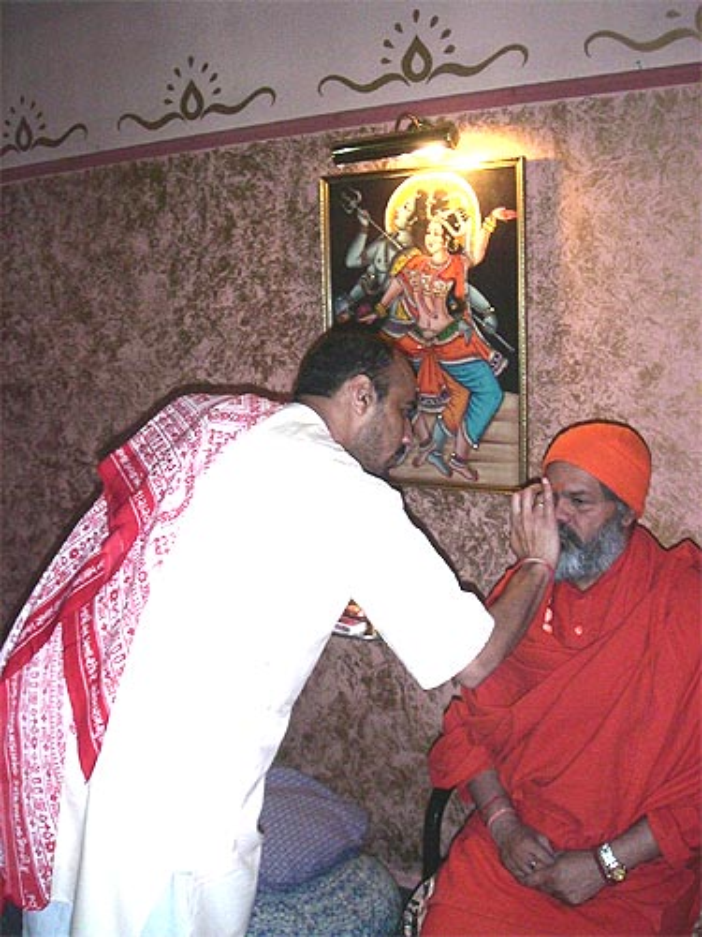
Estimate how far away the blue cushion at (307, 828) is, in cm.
235.9
